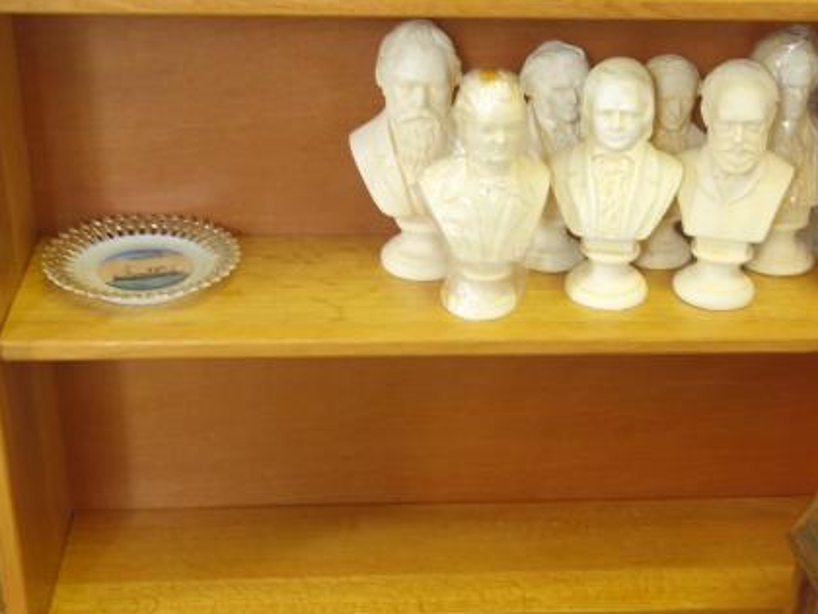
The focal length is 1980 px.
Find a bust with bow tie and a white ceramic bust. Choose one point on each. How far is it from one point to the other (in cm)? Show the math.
Bust with bow tie: pixel (614, 184), depth ≈ 174.9 cm
White ceramic bust: pixel (409, 143), depth ≈ 175.5 cm
Gap in the image plane ≈ 18.4 cm
Depth gap = 175.5 − 174.9 = 0.6 cm
Distance = √(gap in the image plane² + depth gap²) = √(18.4² + 0.6²) = 18.4 cm
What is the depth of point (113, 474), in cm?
201.5
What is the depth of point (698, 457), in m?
2.072
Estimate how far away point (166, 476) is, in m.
2.023
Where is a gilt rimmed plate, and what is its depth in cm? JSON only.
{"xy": [139, 258], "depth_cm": 181.6}
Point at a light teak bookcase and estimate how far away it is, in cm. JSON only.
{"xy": [411, 455], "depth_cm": 204.0}
